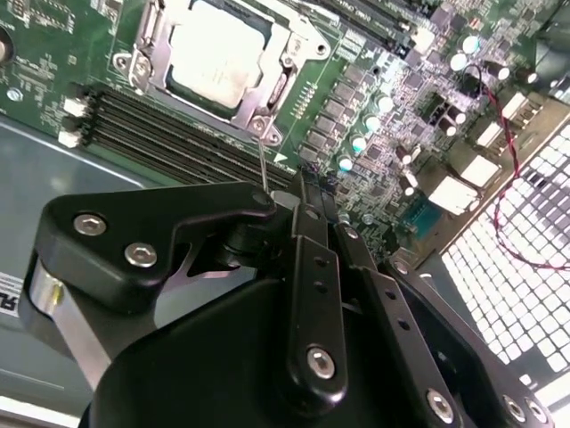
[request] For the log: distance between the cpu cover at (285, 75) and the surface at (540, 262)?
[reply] About 15.1 centimeters.
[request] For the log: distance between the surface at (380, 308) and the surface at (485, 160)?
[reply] About 14.2 centimeters.
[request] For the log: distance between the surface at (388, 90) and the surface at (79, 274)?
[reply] About 18.0 centimeters.
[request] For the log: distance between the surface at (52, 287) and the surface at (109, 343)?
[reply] About 2.0 centimeters.
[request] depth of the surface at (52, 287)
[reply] About 7.2 centimeters.
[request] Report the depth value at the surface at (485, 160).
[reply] About 18.7 centimeters.
